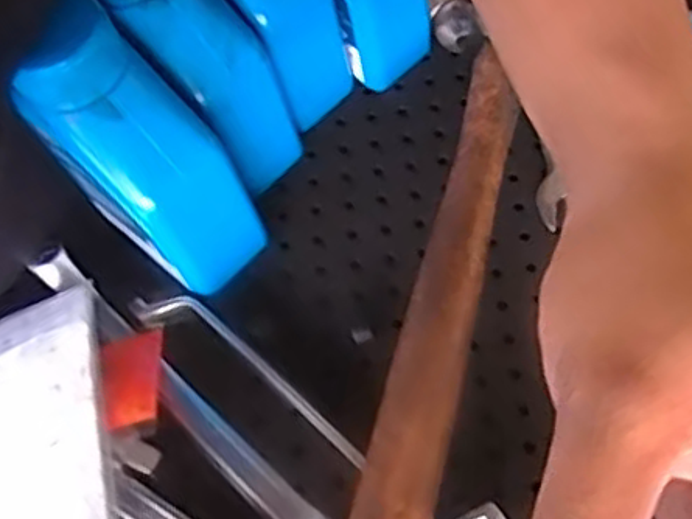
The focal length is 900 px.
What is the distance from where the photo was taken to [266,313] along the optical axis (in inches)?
15.90

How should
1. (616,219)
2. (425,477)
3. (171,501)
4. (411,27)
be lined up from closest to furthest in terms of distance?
(616,219), (425,477), (171,501), (411,27)

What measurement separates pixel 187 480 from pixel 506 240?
0.552ft

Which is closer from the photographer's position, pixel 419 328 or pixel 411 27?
pixel 419 328

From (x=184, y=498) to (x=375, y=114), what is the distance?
19.5 centimetres

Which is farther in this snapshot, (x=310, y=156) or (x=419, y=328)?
(x=310, y=156)

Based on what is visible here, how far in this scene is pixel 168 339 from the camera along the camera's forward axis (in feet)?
1.309

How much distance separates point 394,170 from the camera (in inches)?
16.85

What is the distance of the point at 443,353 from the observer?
35.1 cm

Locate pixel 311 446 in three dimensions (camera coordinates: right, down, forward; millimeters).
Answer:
(-12, 75, 373)

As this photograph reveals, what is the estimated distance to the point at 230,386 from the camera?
38.9 centimetres

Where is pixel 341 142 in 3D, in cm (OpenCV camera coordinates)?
(-0.1, -5.8, 44.1)

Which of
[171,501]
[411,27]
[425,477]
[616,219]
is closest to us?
[616,219]

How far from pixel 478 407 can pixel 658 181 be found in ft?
0.602

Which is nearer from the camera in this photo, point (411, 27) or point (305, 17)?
point (305, 17)

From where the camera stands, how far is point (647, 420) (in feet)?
0.588

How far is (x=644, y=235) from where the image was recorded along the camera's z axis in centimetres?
20.3

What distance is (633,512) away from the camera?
0.177 meters

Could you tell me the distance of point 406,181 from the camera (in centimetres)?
42.5

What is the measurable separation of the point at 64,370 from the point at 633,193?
0.264 m

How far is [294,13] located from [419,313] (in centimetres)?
13.6

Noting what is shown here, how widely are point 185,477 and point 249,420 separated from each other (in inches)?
1.27

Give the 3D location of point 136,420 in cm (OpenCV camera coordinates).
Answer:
(-8.1, 6.2, 37.3)
